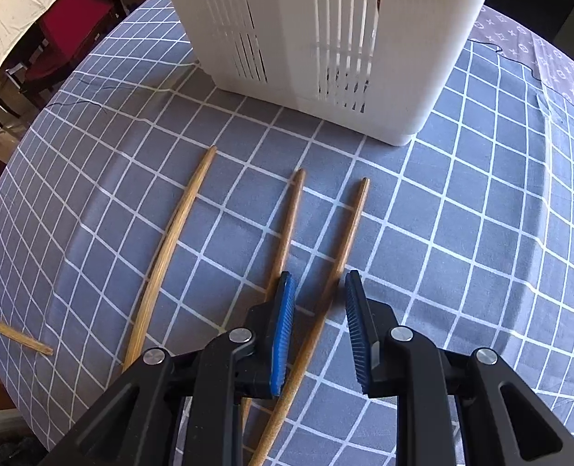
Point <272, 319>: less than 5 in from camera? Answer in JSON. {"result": true}
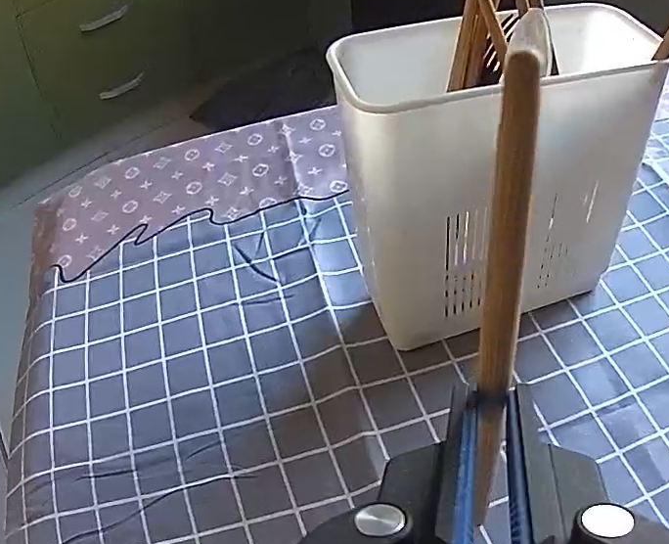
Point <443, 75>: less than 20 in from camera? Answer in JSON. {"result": true}
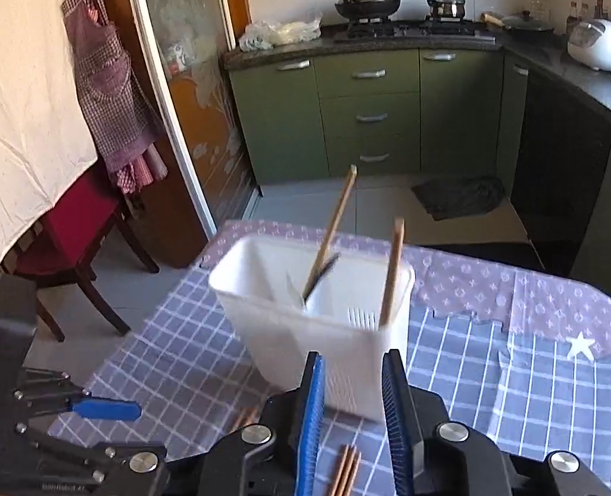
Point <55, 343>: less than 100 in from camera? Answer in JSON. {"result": true}
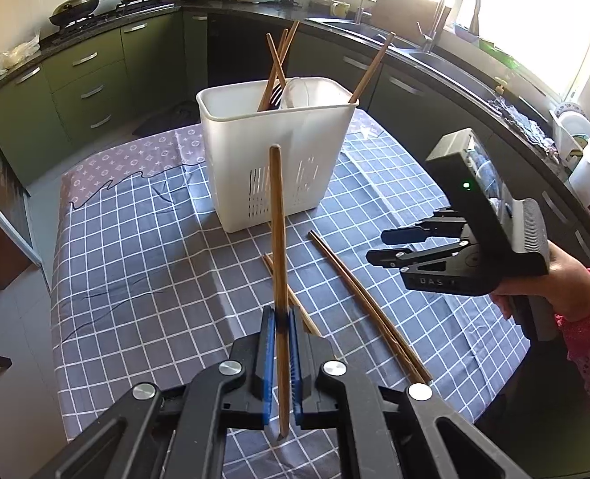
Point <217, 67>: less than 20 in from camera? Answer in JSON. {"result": false}
